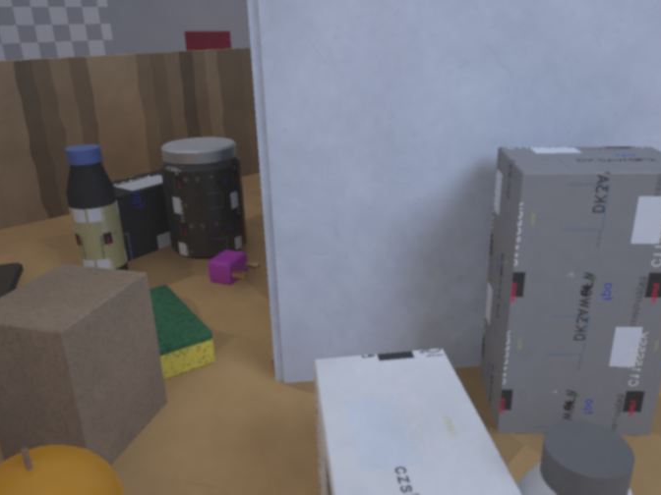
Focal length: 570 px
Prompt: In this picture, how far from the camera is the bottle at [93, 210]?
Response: 0.538m

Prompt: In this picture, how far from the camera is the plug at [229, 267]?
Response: 0.547m

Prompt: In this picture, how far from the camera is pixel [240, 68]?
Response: 0.961m

